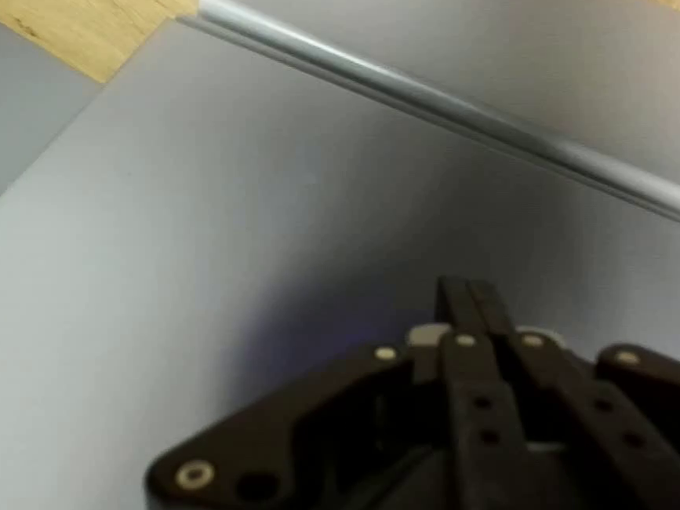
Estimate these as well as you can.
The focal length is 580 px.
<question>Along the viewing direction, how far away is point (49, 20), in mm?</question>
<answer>It's about 690 mm away.</answer>
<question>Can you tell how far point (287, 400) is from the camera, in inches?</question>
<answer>The camera is 4 in from point (287, 400).</answer>
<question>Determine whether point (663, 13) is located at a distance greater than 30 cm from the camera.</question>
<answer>yes</answer>
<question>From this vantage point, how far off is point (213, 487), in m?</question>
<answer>About 0.08 m from the camera.</answer>
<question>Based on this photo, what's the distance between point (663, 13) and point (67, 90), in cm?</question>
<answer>Roughly 95 cm.</answer>
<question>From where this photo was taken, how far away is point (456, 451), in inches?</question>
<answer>Point (456, 451) sits about 3 in away.</answer>
